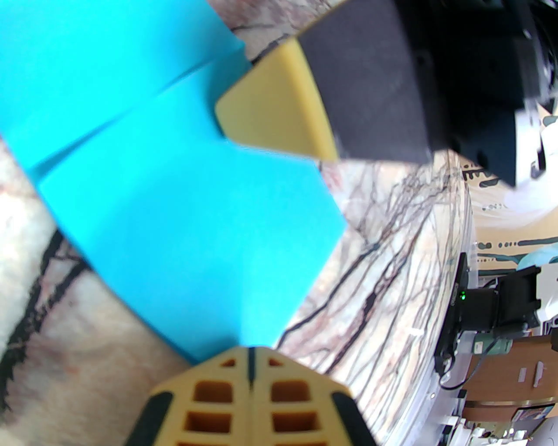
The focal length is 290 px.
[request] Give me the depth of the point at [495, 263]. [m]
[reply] 0.519 m
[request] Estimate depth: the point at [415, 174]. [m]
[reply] 0.228 m
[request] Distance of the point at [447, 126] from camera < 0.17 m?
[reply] yes
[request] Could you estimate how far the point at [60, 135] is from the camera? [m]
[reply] 0.061 m
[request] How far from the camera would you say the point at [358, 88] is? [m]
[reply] 0.068 m
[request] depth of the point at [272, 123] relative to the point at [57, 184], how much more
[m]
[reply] 0.020 m
